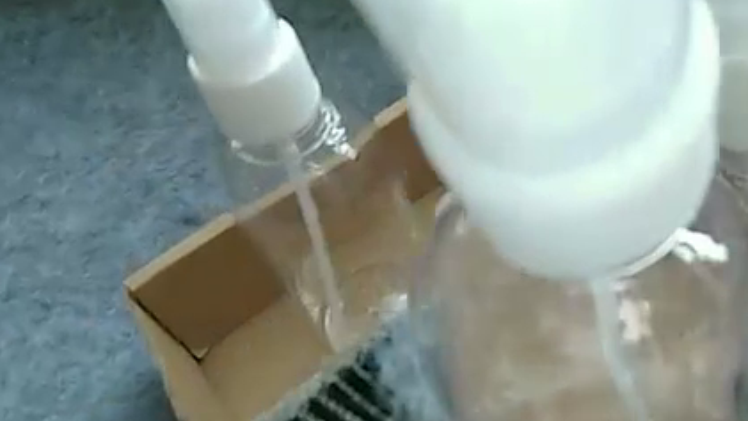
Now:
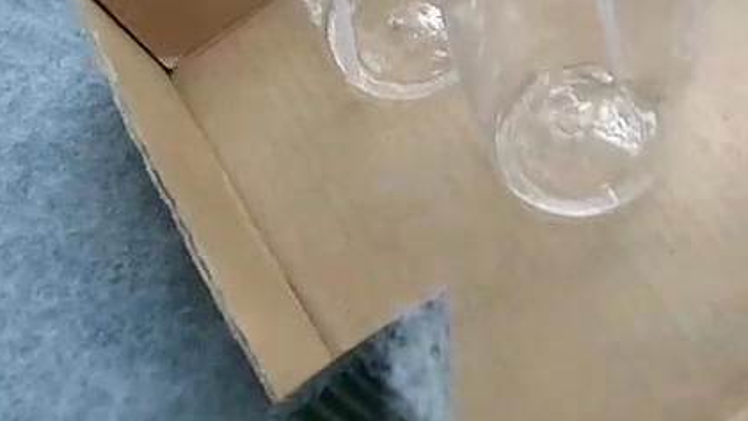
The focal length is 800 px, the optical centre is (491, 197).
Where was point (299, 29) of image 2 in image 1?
[299, 321]
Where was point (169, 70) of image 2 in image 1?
[199, 359]
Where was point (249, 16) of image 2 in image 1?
[260, 312]
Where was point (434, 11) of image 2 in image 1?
[397, 298]
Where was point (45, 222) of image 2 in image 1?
out of view
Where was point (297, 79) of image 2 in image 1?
[296, 357]
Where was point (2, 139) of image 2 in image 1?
out of view
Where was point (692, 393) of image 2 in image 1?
out of view
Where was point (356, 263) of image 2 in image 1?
out of view
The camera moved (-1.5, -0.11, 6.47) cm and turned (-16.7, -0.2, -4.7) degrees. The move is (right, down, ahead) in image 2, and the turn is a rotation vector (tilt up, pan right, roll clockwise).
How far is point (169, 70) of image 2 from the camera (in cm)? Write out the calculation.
Same point in image 1: (199, 359)
Lens distortion: small
Corrected for the turn = (199, 359) rotated by (16.7, 0.2, 4.7) degrees = (203, 100)
Shift in x = 203 - 169 = 34 px
Pixels from centre = 203 - 491 = -288 px
Depth = (focal length * move right - pixels from centre * move ahead) / shift = (800 * (-1.5) - (-288) * 6.47) / 34 = (-1200 - (-1863.36)) / 34 = 663.36 / 34 = 19.5 cm
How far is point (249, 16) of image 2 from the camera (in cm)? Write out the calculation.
Same point in image 1: (260, 312)
Lens distortion: small
Corrected for the turn = (260, 312) rotated by (16.7, 0.2, 4.7) degrees = (263, 58)
Shift in y = 58 - 16 = 42 px
Pixels from centre = 58 - 197 = -139 px
Depth = (focal length * move down - pixels from centre * move ahead) / shift = (800 * (-0.11) - (-139) * 6.47) / 42 = (-88 - (-899.33)) / 42 = 811.33 / 42 = 19.3 cm
